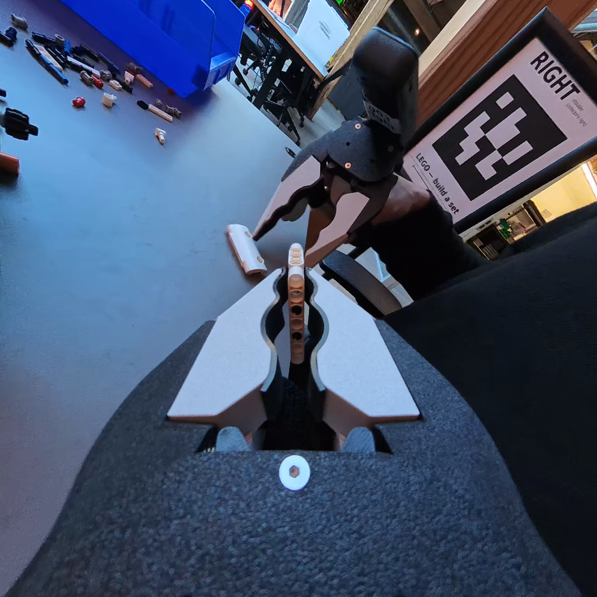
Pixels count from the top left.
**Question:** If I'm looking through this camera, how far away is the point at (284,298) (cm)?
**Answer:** 12.4 centimeters

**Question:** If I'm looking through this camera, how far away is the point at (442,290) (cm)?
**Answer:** 31.0 centimeters

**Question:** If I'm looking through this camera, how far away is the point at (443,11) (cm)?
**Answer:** 463.2 centimeters

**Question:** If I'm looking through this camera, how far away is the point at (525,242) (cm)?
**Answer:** 29.4 centimeters

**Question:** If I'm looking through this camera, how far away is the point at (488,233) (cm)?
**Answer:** 450.5 centimeters

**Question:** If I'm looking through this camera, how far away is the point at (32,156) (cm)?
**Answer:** 16.8 centimeters

